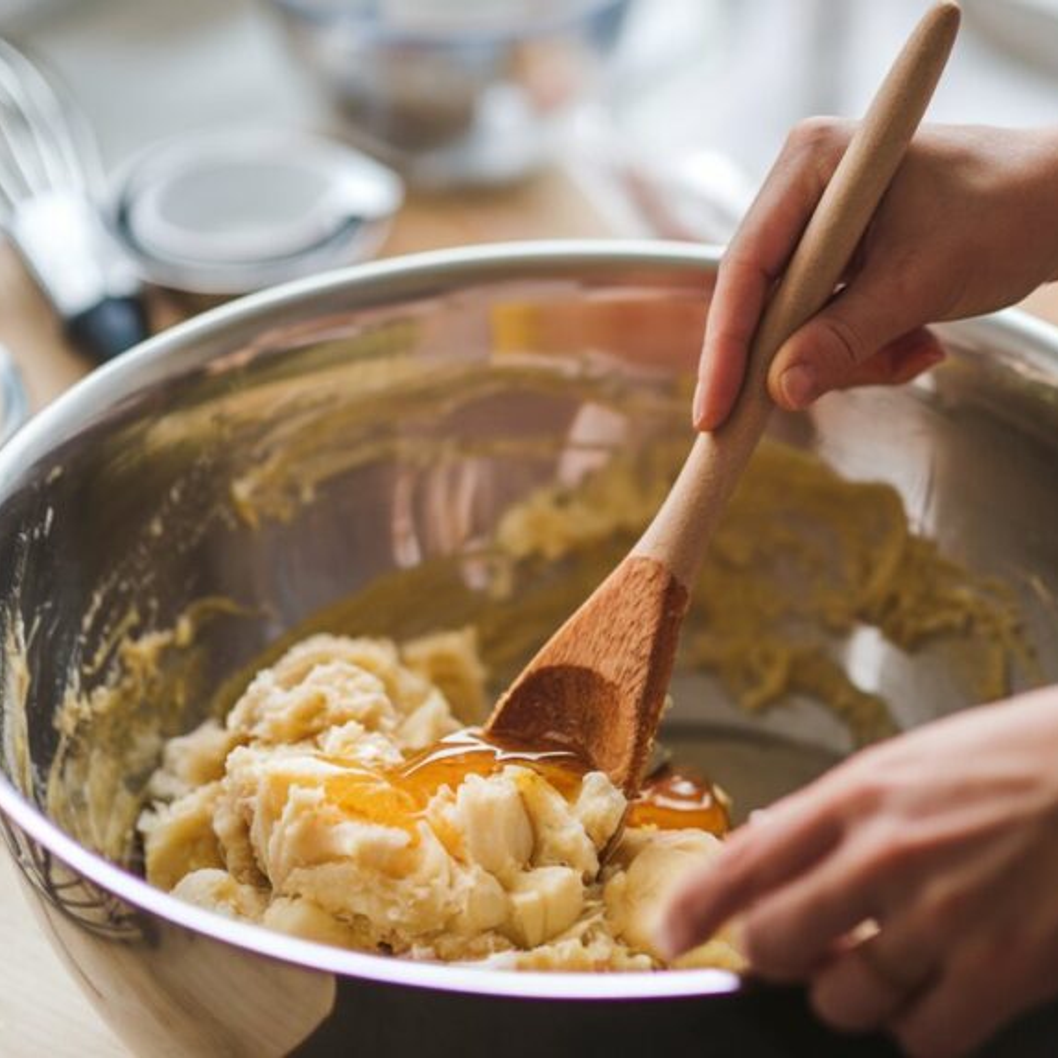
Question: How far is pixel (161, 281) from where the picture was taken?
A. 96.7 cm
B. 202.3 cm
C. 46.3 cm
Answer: A

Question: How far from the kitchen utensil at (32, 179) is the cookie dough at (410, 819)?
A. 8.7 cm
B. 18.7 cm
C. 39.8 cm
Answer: C

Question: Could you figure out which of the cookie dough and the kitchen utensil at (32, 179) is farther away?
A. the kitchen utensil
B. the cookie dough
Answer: A

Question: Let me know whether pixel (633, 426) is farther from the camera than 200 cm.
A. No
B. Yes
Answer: A

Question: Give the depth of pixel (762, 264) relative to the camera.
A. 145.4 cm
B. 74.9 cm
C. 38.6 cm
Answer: B

